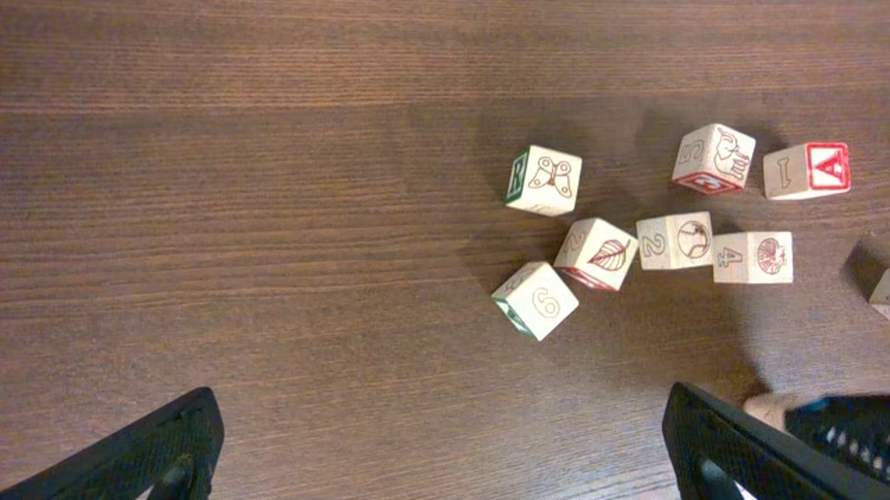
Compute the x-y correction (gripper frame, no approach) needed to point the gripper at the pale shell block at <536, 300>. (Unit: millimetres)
48 millimetres right / 56 millimetres down

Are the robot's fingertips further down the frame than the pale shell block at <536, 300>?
yes

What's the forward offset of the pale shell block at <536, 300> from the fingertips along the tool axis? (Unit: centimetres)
13.2 centimetres

